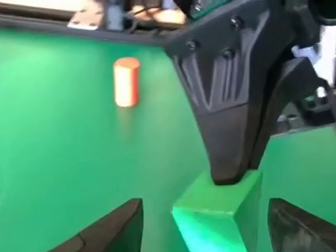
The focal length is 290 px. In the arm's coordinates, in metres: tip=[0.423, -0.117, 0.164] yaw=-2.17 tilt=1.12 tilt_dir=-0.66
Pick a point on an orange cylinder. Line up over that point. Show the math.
Orange cylinder: at (127, 82)
Where the gripper would land: (208, 213)
Error right in the image ≈ -0.069 m
Error up in the image ≈ 0.281 m
Image right, in the arm's axes = (cos(yaw), sin(yaw)) = (cos(-2.17), sin(-2.17)) = (-0.564, -0.826)
Image up, in the arm's axes = (-sin(yaw), cos(yaw)) = (0.826, -0.564)
Move = error right · image right + error up · image up = -0.069 · (-0.564, -0.826) + 0.281 · (0.826, -0.564) = (0.271, -0.101) m
New position = tip + move = (0.423, -0.117) + (0.271, -0.101) = (0.694, -0.218) m
Distance to move = √(0.271² + (-0.101)²) = 0.289 m
Already lined up (within 0.02 m)? 0.289 ≥ 0.02, so no
